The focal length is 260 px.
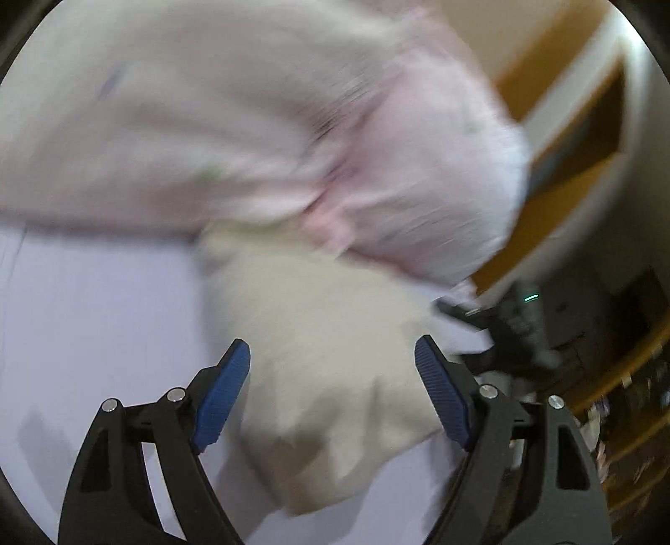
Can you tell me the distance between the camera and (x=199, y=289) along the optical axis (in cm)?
22.3

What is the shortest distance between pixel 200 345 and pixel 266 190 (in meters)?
0.141

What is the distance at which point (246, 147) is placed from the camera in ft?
0.557

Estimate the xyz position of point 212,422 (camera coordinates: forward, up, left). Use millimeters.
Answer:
(74, -51, 41)

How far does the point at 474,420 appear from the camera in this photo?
0.063 metres

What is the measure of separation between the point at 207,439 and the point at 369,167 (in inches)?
10.78

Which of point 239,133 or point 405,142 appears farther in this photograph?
point 405,142

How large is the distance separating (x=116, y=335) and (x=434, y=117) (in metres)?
0.371

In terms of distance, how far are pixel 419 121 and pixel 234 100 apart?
0.633 feet

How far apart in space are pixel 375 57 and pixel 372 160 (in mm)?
115

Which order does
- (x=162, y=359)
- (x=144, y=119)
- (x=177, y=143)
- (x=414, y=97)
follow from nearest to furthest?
(x=144, y=119)
(x=177, y=143)
(x=162, y=359)
(x=414, y=97)

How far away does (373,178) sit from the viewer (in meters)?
0.266

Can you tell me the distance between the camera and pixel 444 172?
27.1 cm

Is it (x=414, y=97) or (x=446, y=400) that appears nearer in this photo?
(x=446, y=400)

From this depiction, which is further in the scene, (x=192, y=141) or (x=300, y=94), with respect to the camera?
(x=300, y=94)

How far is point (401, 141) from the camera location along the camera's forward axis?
0.805 feet

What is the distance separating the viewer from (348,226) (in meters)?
0.287

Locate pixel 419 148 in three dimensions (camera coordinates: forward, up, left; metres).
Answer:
(0.252, 0.145, -0.103)

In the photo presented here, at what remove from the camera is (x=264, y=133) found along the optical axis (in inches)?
6.74

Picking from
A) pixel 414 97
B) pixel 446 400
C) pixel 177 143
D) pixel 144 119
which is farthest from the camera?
pixel 414 97

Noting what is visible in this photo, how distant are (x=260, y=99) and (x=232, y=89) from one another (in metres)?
0.025

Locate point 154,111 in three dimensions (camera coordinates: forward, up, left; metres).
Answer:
(0.110, 0.105, 0.111)

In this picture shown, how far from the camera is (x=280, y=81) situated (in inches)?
6.00
